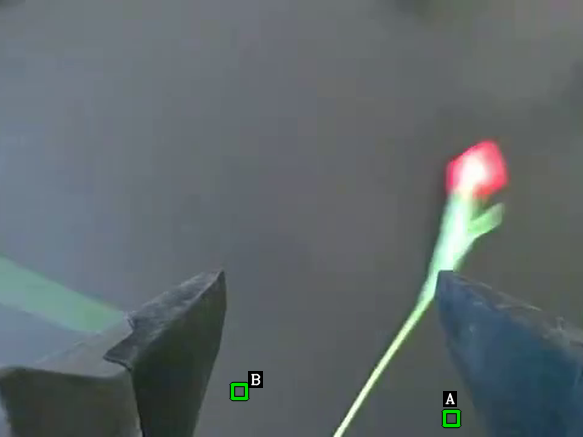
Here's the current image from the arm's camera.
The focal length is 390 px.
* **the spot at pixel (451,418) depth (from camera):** 330 mm.
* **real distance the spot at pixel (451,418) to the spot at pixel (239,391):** 184 mm.
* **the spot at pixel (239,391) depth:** 297 mm.
